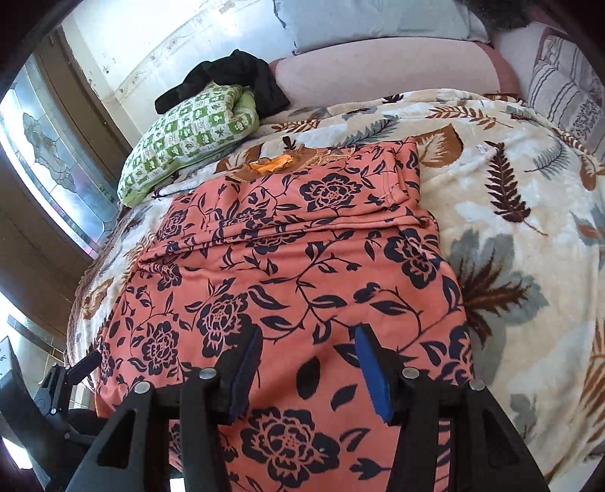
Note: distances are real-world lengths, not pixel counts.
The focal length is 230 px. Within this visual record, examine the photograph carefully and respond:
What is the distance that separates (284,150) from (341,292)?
364 millimetres

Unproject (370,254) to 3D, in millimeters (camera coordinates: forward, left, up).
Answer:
(212, -59, 12)

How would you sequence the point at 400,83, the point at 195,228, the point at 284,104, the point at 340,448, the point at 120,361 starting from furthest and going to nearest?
the point at 284,104
the point at 400,83
the point at 195,228
the point at 120,361
the point at 340,448

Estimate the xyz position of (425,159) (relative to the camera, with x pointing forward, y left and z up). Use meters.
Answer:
(0.291, -0.180, 0.163)

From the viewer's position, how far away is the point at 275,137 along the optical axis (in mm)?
503

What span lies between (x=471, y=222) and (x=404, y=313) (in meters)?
0.135

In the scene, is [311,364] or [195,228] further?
[195,228]

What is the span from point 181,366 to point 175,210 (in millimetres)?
310

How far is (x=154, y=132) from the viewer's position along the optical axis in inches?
18.80

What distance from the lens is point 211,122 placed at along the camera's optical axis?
0.456 m

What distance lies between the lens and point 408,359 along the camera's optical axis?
0.484 ft

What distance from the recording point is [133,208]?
0.620 meters

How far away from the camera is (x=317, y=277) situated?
21.4 cm

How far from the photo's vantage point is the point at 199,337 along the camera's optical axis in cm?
21.6

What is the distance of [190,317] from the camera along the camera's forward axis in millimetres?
237

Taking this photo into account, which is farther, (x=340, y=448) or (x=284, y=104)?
(x=284, y=104)

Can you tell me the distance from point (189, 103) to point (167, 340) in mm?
616
